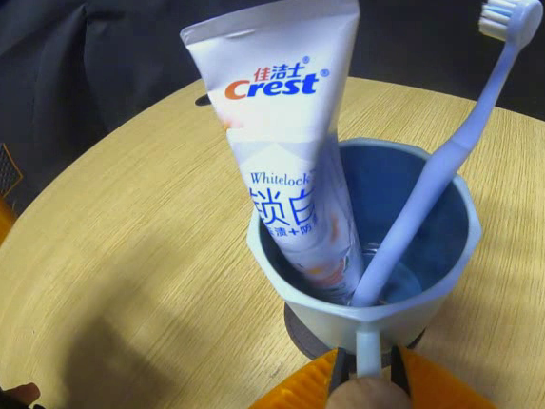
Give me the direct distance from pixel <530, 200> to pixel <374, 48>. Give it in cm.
Best guess: 29.0 centimeters.

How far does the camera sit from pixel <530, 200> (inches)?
7.4 inches.

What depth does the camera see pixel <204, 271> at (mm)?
Pixel <204, 271> sits about 223 millimeters away.

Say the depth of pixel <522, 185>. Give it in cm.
The camera is 20.1 centimeters from pixel <522, 185>.

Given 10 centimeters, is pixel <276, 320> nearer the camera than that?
no

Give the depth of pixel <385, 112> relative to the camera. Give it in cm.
About 32.1 centimeters.

